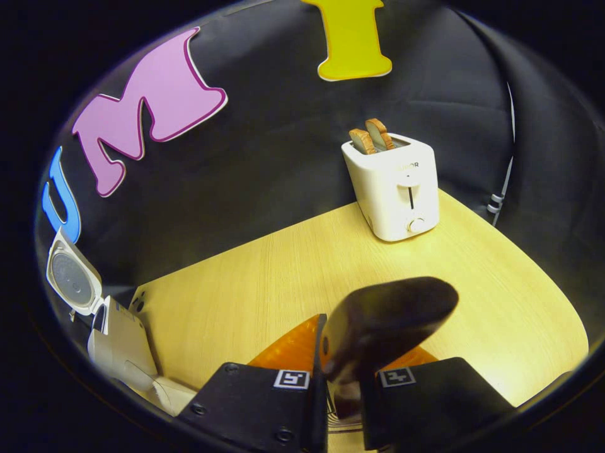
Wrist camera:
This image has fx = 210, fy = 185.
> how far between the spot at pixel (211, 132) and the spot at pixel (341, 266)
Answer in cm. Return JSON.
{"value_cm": 35.2}
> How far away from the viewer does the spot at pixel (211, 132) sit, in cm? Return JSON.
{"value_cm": 29.4}
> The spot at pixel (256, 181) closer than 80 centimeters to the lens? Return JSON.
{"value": true}
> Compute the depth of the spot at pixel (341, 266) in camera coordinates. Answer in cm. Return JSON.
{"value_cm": 33.2}
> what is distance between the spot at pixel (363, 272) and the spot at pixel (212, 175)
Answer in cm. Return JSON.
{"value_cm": 34.2}
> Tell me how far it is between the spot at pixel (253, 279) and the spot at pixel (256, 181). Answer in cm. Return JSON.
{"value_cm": 22.5}
